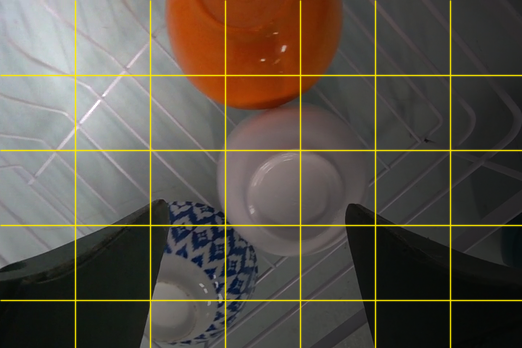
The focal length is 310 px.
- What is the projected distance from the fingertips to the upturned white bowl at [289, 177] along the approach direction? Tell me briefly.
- About 3cm.
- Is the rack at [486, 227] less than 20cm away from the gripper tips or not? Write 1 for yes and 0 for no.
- 1
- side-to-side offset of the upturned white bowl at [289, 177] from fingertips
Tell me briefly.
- Close to 2cm right.
